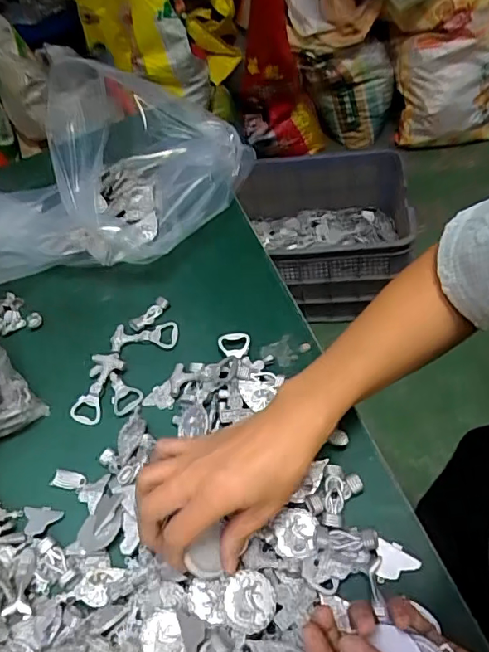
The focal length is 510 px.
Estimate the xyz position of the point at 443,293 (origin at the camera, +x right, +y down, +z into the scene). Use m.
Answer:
(0.150, -0.025, 0.385)

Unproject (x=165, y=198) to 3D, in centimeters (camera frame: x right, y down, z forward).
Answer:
(-9.6, -15.4, 61.6)

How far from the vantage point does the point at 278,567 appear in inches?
14.23

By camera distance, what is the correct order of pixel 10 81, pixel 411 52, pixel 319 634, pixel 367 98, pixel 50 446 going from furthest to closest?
pixel 367 98, pixel 411 52, pixel 10 81, pixel 50 446, pixel 319 634

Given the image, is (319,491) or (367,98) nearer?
(319,491)

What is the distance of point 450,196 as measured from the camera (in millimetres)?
1572

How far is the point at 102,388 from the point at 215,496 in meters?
0.21

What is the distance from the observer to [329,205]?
1.45 metres

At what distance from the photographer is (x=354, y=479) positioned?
15.42 inches

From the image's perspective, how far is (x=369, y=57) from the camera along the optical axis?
167.3cm

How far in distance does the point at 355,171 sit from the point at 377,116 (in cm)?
58.0

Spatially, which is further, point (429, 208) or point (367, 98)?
point (367, 98)

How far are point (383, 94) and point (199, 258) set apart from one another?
1521mm

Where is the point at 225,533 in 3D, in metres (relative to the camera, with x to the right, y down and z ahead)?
(-0.013, 0.139, 0.342)

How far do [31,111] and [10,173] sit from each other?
742 millimetres

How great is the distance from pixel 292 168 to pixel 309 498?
1.13 m

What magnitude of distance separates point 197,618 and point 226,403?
0.531 feet

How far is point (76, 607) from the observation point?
371 millimetres

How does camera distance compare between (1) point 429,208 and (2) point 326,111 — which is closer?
(1) point 429,208

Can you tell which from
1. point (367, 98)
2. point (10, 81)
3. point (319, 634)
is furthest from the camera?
point (367, 98)

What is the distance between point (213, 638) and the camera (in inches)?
12.91

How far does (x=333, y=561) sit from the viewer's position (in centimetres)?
36.1

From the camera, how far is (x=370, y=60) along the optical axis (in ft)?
5.52
